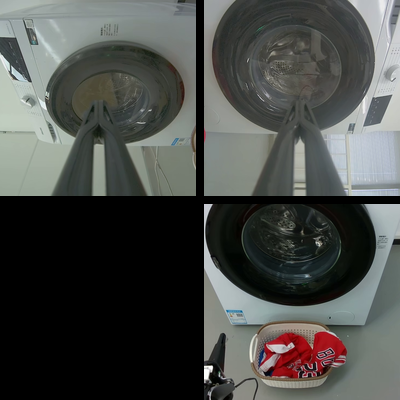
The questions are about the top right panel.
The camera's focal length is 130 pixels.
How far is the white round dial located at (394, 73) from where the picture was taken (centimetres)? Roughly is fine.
43 cm
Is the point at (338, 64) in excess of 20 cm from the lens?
yep
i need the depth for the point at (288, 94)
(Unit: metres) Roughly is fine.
0.55 m
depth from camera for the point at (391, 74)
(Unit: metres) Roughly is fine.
0.43 m
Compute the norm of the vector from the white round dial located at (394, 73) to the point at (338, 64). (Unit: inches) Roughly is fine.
8 in
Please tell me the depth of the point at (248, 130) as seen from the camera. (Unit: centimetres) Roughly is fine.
61 cm
